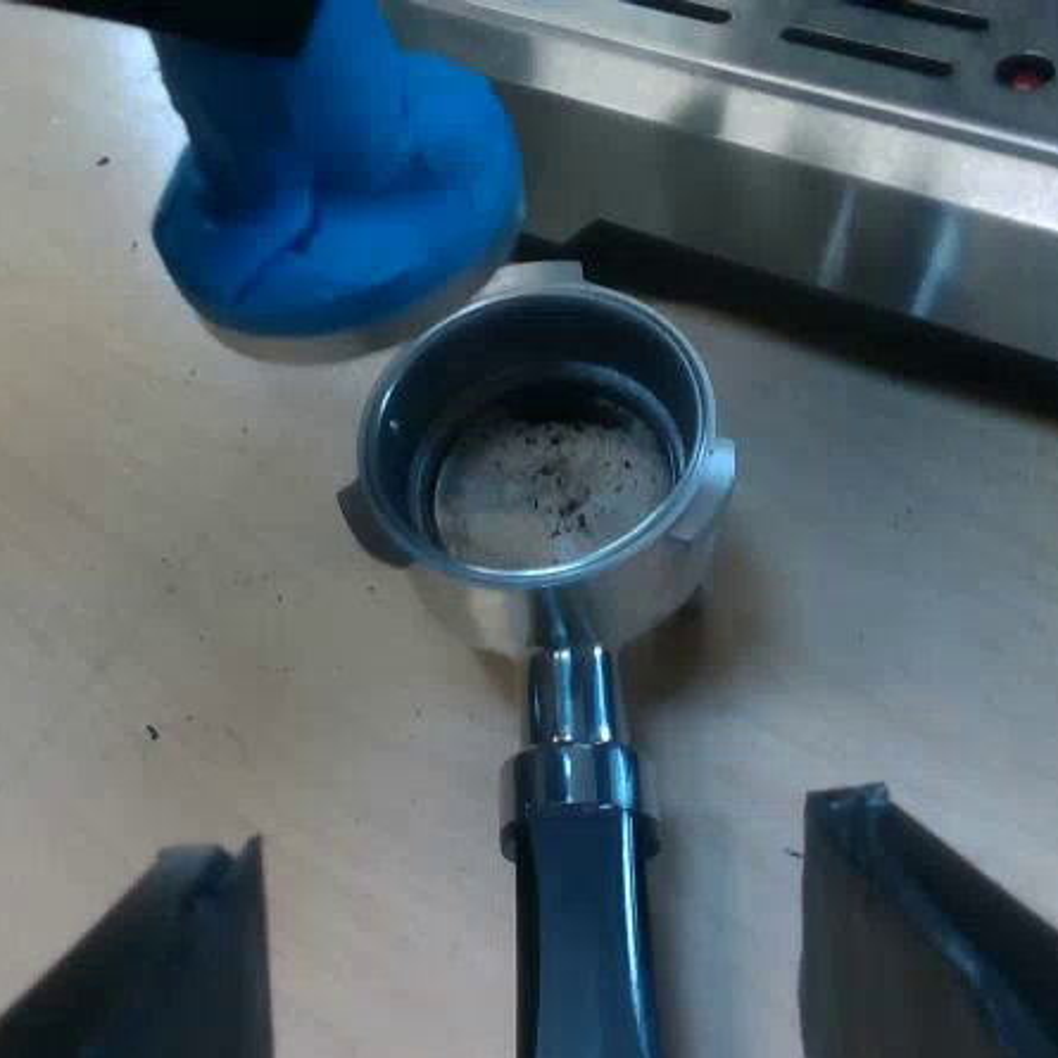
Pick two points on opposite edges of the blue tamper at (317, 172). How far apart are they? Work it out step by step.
Physical size ≈ 4.7 cm
Edges: (174, 172), (521, 172)
Apparent size = 521 − 174 = 347 px
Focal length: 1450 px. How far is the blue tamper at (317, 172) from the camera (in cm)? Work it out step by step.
Distance = focal length × physical size ÷ apparent size = 1450 × 4.7 ÷ 347 = 19.6 cm
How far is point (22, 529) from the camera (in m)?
0.34
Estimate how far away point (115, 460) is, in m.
0.34
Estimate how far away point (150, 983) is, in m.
0.09
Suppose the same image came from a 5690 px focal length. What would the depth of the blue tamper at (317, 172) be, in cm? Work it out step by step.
Distance = focal length × physical size ÷ apparent size = 5690 × 4.7 ÷ 347 = 77.1 cm
